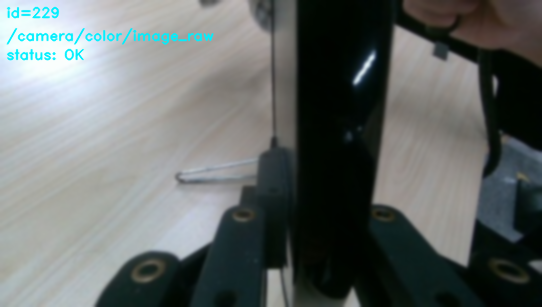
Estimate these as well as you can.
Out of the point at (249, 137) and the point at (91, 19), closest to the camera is the point at (249, 137).
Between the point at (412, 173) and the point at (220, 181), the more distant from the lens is the point at (412, 173).
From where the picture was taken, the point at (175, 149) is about 0.22 m away.
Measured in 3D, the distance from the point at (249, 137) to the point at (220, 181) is 0.05 m.
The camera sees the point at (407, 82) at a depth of 0.34 m.
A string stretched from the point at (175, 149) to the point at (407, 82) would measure 0.29 m.
